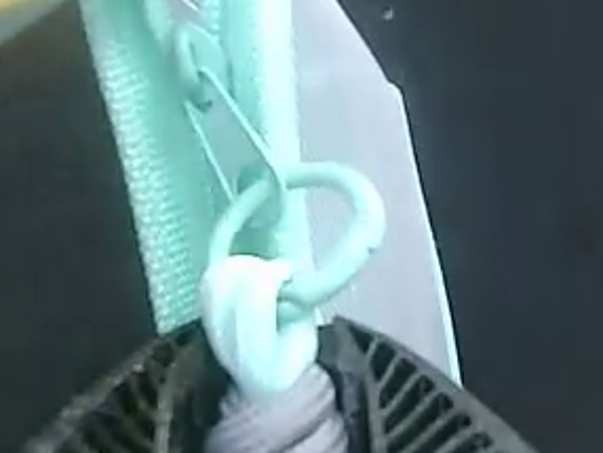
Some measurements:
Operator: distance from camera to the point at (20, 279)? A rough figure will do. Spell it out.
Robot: Thirty centimetres.
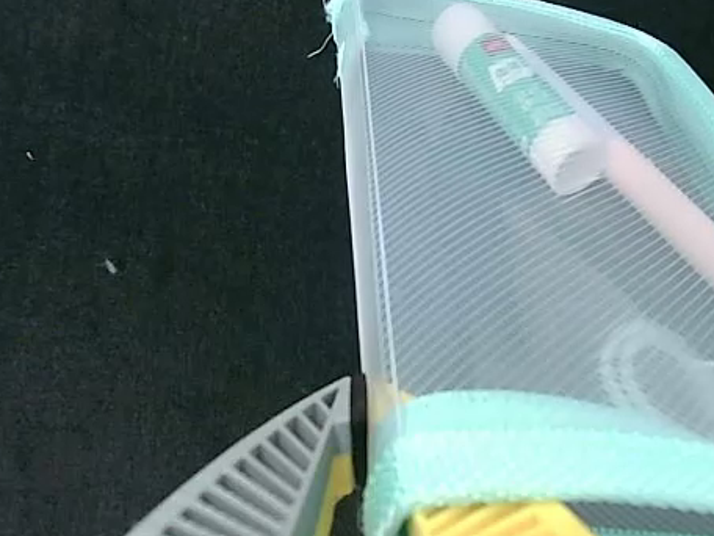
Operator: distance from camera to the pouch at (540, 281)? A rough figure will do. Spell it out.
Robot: Nineteen centimetres.
